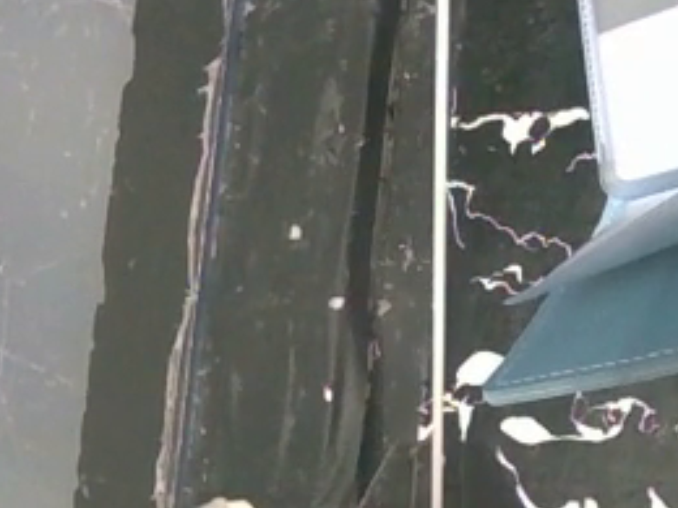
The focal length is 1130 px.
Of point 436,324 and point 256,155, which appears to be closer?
point 436,324

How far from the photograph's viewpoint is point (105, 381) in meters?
0.407

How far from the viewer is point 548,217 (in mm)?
286

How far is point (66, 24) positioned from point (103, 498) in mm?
187

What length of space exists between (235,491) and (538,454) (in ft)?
0.383

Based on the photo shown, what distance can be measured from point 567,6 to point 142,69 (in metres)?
0.181

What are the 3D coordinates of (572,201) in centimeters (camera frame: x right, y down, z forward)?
(5.9, -1.3, 28.1)

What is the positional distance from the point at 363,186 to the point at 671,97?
0.372 feet

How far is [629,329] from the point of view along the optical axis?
19.8 centimetres

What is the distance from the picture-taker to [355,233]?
0.339 meters

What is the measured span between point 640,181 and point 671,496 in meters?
0.072

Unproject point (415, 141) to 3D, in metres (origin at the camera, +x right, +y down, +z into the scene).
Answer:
(0.023, -0.032, 0.327)

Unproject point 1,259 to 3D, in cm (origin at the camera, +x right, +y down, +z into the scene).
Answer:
(-13.4, 0.3, 47.0)

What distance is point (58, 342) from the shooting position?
0.432 m

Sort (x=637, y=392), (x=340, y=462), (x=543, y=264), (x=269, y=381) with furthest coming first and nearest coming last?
(x=269, y=381), (x=340, y=462), (x=543, y=264), (x=637, y=392)

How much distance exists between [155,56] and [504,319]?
186mm

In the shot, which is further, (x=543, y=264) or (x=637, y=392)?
(x=543, y=264)

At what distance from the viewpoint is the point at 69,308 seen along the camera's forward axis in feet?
1.411

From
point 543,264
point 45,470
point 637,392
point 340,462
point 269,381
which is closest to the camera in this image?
point 637,392

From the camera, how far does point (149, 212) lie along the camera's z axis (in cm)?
40.4

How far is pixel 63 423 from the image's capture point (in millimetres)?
421

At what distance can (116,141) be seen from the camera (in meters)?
0.424

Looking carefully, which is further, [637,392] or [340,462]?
[340,462]
